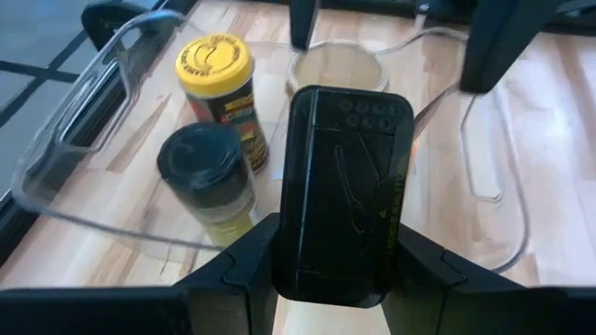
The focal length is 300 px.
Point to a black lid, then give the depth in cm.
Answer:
(206, 177), 14.7 cm

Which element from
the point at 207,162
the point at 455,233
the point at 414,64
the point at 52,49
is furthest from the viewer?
the point at 52,49

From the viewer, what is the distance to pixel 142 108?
32.1 cm

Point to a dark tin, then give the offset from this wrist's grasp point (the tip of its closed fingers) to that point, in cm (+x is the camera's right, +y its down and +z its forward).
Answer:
(340,190), offset (0.0, -1.4, -3.3)

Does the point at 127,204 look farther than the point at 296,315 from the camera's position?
Yes

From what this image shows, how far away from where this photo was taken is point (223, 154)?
15.5 cm

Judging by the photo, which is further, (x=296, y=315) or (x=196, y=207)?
(x=296, y=315)

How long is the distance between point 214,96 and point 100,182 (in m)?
0.165

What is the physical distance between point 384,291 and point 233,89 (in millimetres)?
152

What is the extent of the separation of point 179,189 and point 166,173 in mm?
11

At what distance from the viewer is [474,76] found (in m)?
0.080

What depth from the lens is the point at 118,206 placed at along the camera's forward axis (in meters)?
0.259

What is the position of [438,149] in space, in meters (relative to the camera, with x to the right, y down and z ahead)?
(0.130, -0.020, 0.283)

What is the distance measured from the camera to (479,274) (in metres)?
0.062

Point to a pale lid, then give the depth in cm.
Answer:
(336,68), 18.0 cm

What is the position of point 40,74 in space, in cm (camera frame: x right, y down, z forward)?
(-143.4, -52.9, 164.8)

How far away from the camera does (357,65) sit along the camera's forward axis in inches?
7.08

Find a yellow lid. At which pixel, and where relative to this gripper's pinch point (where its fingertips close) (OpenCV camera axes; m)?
(217,88), offset (-0.060, -0.069, 0.074)

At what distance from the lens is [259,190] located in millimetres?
264

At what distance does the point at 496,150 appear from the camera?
28.0 cm
